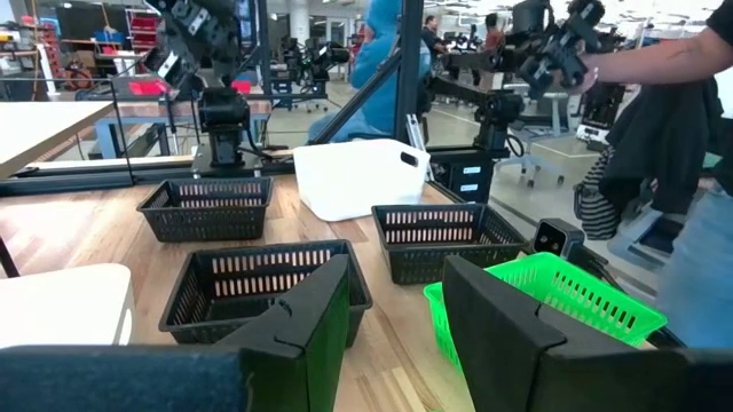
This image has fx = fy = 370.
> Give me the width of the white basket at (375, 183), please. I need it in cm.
approximately 20.5cm
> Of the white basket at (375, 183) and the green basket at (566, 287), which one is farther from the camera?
the white basket
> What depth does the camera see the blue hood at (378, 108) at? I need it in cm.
approximately 84.4cm
